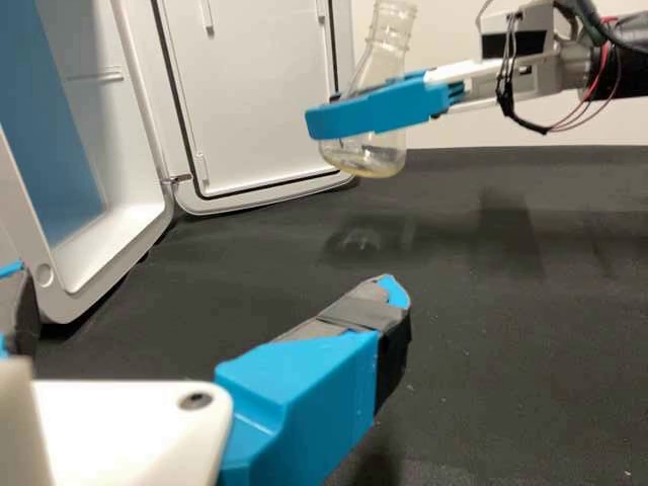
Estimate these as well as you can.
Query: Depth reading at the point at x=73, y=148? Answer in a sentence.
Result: The camera is 533 mm from the point at x=73, y=148.
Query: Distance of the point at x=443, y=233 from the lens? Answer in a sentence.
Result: It's roughly 506 mm from the lens.
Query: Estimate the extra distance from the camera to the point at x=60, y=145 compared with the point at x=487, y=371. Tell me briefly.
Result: Close to 207 mm.
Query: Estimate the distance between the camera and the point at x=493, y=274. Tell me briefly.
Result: Close to 418 mm.
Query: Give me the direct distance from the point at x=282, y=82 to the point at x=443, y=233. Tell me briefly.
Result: About 282 mm apart.
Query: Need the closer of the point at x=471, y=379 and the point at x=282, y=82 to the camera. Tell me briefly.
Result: Should be the point at x=471, y=379.
